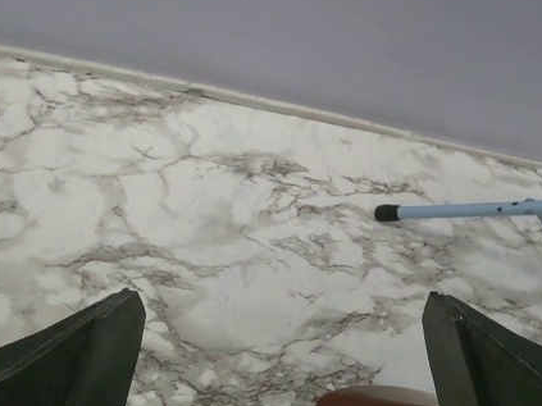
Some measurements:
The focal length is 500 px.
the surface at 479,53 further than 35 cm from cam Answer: Yes
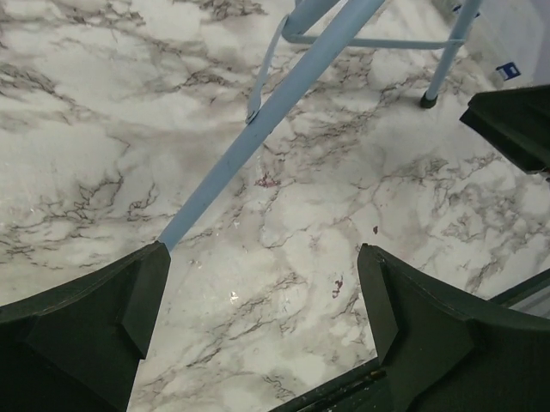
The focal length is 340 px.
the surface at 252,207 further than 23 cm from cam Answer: Yes
